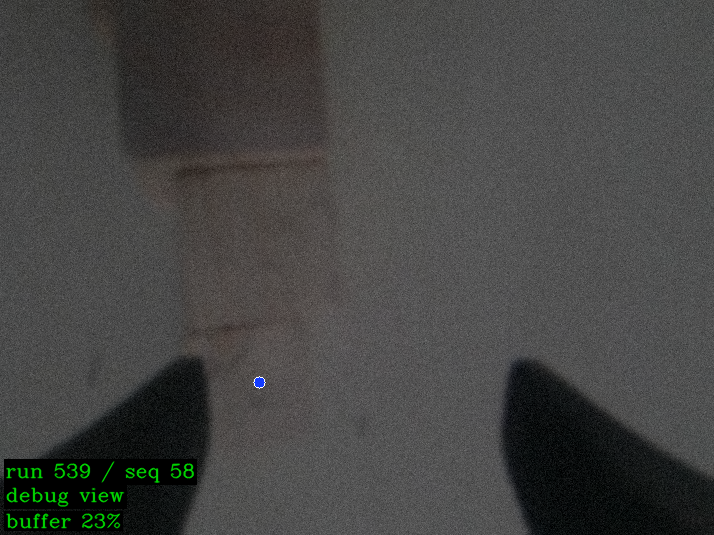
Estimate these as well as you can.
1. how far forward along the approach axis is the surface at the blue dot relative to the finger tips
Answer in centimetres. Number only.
4.2
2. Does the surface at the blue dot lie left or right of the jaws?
left
